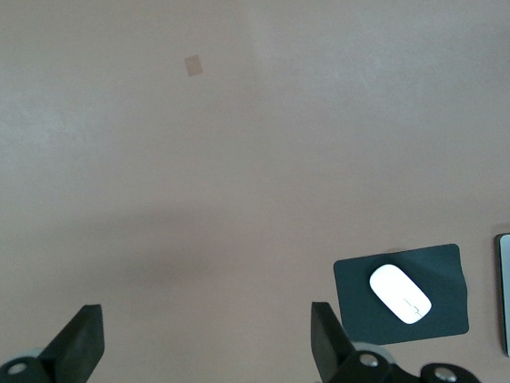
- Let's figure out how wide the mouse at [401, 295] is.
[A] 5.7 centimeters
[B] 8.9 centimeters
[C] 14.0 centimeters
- [A] 5.7 centimeters
